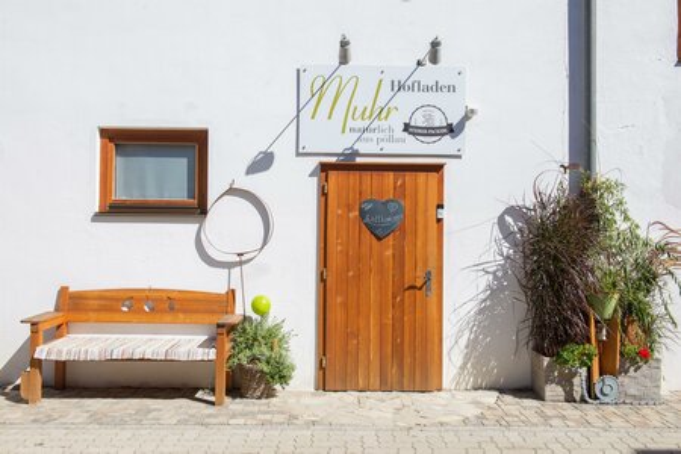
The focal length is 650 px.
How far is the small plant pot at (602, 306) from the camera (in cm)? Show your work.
Endpoints: (588, 299), (618, 299)
Real span ≈ 26.4 cm
Span in pixels = 618 - 588 = 30 px
Depth = focal length × real span / span in pixels = 650 × 26.4 / 30 = 572.0 cm
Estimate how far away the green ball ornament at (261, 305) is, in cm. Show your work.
Endpoints: (261, 294), (261, 316)
Real span ≈ 20.3 cm
Span in pixels = 316 - 294 = 22 px
Depth = focal length × real span / span in pixels = 650 × 20.3 / 22 = 599.8 cm
